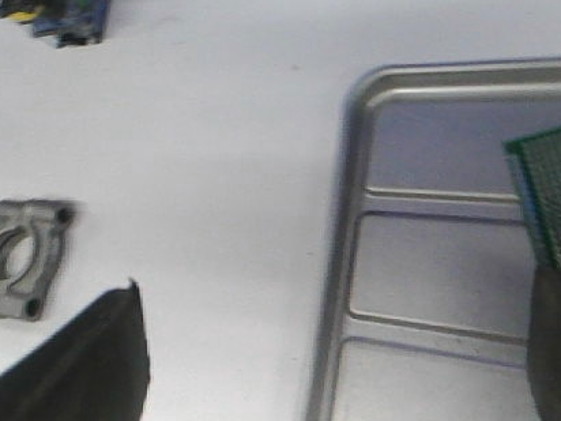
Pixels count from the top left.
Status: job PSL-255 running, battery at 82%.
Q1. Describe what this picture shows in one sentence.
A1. A wrist or gripper camera looks down at a grey tray with raised dividers holding part of a green item, with a grey metal-looking part with a round hole to the left, a dark blue and yellow item at the top edge, and dark gripper fingers at the lower corners.

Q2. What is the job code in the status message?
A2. PSL-255

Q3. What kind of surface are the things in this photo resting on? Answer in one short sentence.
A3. They are on a plain, pale, smooth surface.

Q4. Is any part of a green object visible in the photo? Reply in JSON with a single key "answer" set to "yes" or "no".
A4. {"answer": "yes"}

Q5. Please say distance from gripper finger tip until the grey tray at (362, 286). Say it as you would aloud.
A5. one hundred nineteen millimetres

